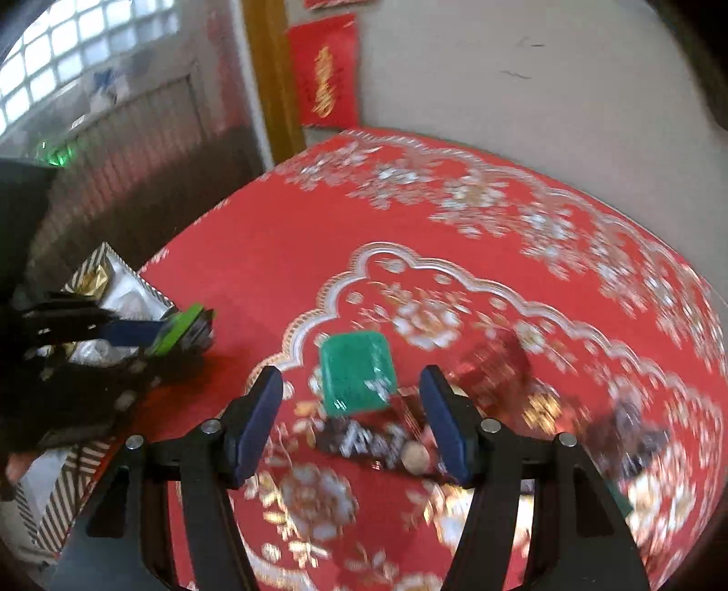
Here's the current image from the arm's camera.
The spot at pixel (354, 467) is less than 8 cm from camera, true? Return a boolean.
False

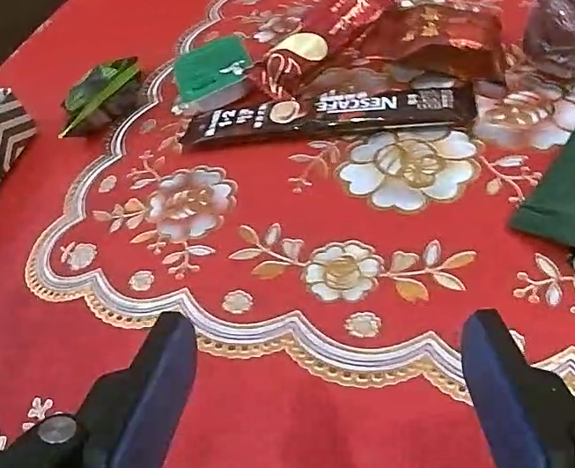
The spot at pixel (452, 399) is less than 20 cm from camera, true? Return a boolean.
True

